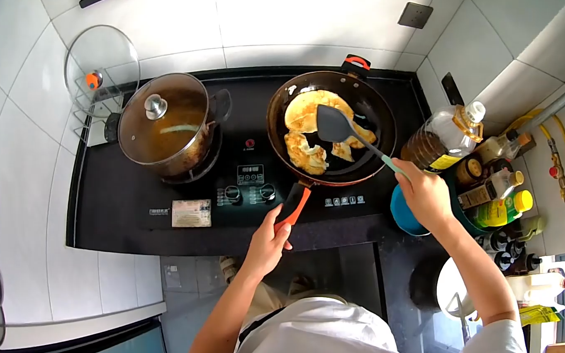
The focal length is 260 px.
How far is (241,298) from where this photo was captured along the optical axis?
0.378 meters

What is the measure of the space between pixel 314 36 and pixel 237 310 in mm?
752

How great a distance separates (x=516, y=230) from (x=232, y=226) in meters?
0.954

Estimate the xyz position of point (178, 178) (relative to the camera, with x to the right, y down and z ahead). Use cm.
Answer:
(-29.2, 0.7, 67.2)

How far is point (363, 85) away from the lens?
0.650 m

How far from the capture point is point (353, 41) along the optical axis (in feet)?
2.320

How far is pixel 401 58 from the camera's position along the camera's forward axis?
0.772m

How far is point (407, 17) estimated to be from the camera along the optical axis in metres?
0.581

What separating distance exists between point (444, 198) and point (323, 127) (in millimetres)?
323

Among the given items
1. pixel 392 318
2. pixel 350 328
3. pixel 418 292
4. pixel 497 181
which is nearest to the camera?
pixel 350 328

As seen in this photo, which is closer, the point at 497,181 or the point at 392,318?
the point at 497,181

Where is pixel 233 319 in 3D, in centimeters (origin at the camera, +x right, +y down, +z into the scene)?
(-9.2, 23.4, 37.1)

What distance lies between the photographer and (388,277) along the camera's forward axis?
24.80 inches

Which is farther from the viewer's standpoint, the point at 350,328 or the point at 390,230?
the point at 390,230

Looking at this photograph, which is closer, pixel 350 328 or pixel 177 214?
pixel 350 328

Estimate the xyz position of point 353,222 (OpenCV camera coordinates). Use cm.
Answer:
(19.5, 12.9, 68.5)

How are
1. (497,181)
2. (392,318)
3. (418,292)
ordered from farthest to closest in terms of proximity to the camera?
(418,292), (392,318), (497,181)

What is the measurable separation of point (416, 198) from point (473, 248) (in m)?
0.126

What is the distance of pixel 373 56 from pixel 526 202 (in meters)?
0.670

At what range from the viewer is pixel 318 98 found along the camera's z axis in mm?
686

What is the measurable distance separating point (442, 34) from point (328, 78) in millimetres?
434

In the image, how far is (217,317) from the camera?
14.45 inches

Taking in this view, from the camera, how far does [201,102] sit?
1.983 feet
